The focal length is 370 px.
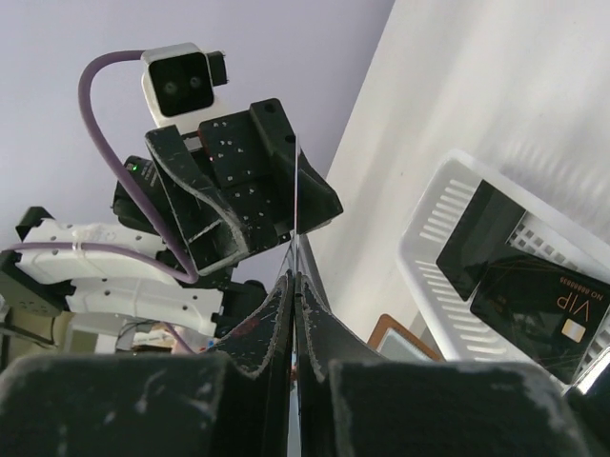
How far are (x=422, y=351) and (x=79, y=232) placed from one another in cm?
38.2

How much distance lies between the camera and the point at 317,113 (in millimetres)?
760

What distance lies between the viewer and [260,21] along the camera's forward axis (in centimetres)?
67.7

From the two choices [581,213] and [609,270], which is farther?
[581,213]

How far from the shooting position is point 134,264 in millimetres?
400

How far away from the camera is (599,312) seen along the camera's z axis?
18.6 cm

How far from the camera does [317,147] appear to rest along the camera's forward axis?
31.08 inches

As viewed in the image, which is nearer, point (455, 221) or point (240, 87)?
point (455, 221)

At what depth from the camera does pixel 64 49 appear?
0.648 meters

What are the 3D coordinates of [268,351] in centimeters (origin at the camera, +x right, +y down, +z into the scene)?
(-0.7, 2.4, 7.5)

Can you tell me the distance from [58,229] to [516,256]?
46.2cm

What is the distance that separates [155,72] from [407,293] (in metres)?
0.284

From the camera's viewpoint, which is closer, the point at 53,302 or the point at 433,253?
the point at 433,253

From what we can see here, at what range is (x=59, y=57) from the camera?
65.2cm

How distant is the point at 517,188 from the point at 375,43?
23.86 inches

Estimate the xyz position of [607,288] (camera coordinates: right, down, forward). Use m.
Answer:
(0.152, 0.029, 0.185)

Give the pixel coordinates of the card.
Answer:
(296, 190)

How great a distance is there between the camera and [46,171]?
2.392 ft
